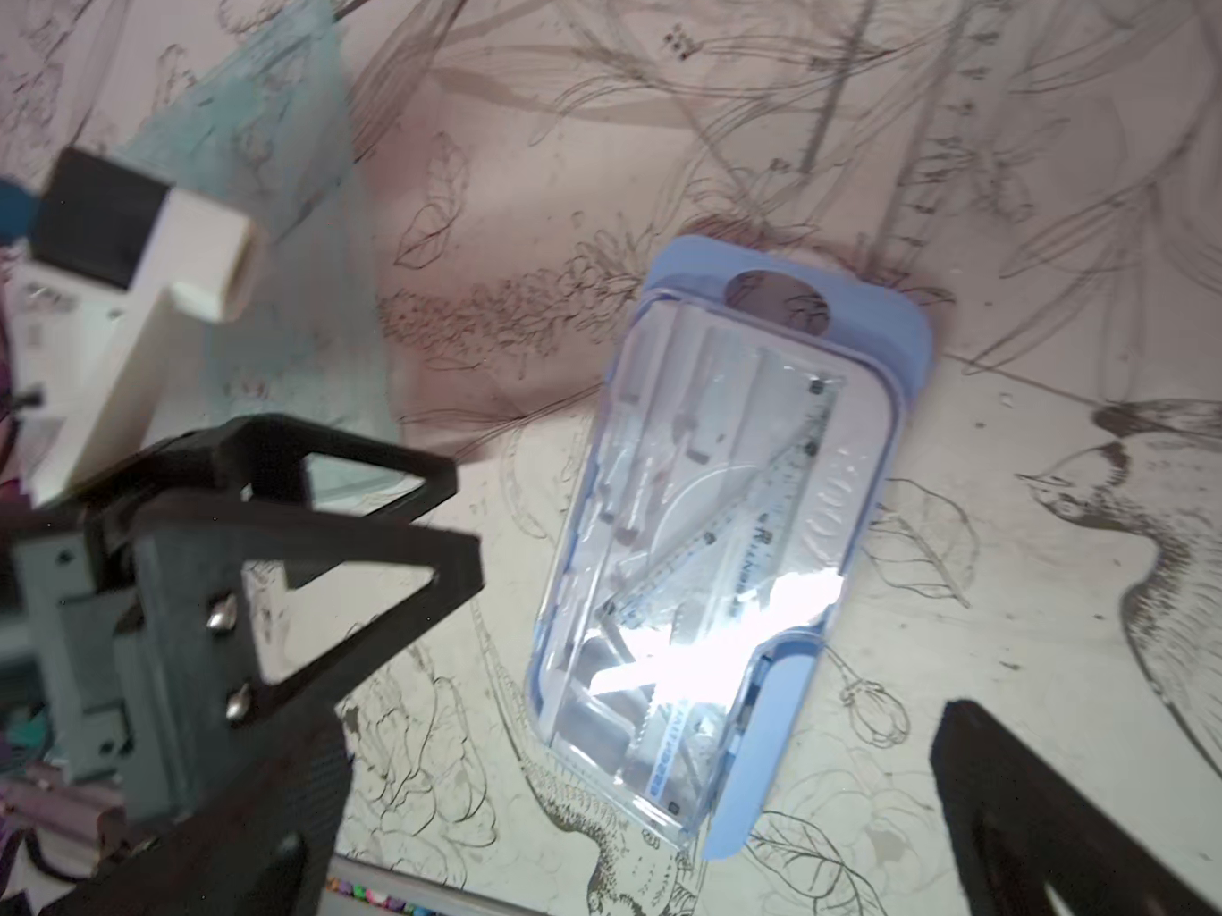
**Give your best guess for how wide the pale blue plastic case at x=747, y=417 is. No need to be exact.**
About 10 cm.

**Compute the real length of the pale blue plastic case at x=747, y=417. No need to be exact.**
About 20 cm.

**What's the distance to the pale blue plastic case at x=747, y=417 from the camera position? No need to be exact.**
About 21 cm.

